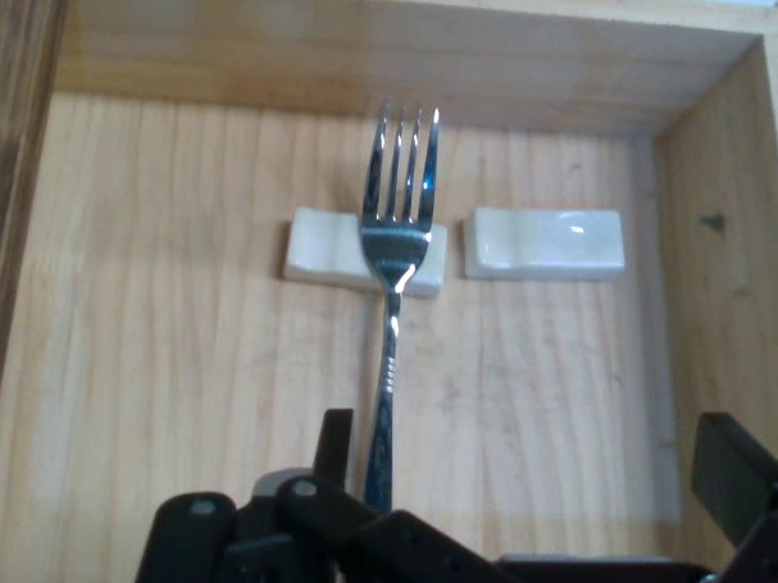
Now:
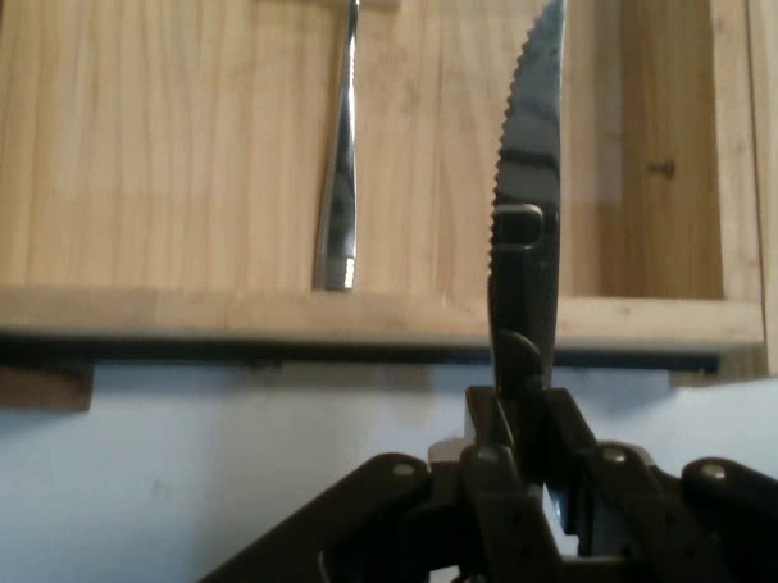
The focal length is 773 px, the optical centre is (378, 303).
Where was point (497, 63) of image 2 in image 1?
[541, 358]
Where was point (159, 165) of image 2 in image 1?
[161, 472]
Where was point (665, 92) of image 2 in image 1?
[738, 422]
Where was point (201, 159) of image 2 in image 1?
[212, 464]
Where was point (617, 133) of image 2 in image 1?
[671, 442]
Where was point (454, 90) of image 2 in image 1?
[496, 387]
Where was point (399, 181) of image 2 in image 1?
[438, 492]
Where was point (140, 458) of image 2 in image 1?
out of view
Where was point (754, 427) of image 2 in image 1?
out of view
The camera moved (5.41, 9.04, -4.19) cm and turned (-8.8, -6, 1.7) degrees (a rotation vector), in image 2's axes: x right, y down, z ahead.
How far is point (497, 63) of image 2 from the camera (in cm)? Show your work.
Match in image 1: (541, 358)
Lens distortion: small
Without the rotation = (541, 358) rotated by (8.8, 6, -1.7) degrees = (628, 233)
Parallax in y = 233 − 63 = 170 px
Pixels from centre = 233 − 303 = -70 px
Depth = (focal length × move down − pixels from centre × move ahead) ÷ parallax = (773 × 9.04 − (-70) × (-4.19)) ÷ 170 = (6987.92 − 293.3) ÷ 170 = 6694.62 ÷ 170 = 39.4 cm
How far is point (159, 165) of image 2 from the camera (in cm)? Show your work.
Match in image 1: (161, 472)
Lens distortion: small
Without the rotation = (161, 472) rotated by (8.8, 6, -1.7) degrees = (253, 353)
Parallax in y = 353 − 165 = 188 px
Pixels from centre = 353 − 303 = 50 px
Depth = (focal length × move down − pixels from centre × move ahead) ÷ parallax = (773 × 9.04 − 50 × (-4.19)) ÷ 188 = (6987.92 − (-209.5)) ÷ 188 = 7197.42 ÷ 188 = 38.3 cm
